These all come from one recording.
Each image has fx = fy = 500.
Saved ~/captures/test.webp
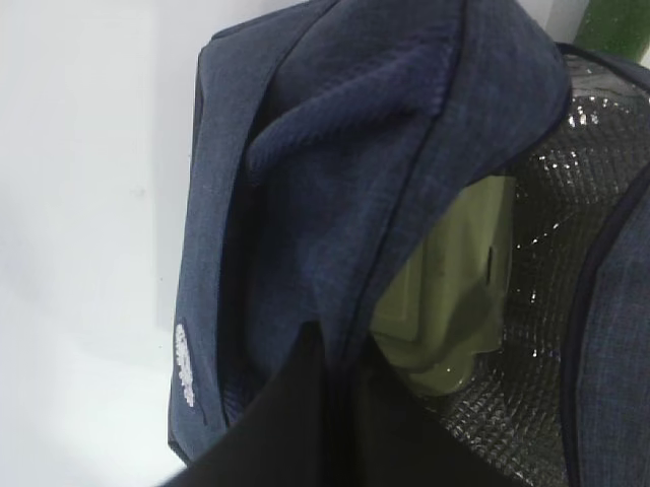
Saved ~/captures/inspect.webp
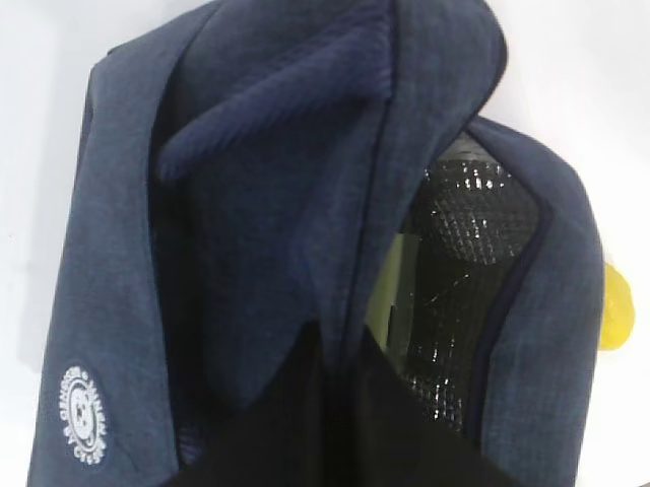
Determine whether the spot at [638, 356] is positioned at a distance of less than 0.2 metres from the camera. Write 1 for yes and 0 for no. 0
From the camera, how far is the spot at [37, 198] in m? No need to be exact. ~0.28 metres
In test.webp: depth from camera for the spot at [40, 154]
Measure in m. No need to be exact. ~0.32 metres
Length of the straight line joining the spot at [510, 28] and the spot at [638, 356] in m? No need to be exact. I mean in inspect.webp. ~0.24 metres
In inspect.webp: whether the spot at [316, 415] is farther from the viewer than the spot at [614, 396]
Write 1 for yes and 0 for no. 0
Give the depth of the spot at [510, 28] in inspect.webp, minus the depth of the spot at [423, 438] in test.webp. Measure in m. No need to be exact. 0.25 metres
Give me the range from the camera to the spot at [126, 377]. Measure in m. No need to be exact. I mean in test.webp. ~0.33 metres
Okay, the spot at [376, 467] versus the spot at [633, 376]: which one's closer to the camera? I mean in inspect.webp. the spot at [376, 467]
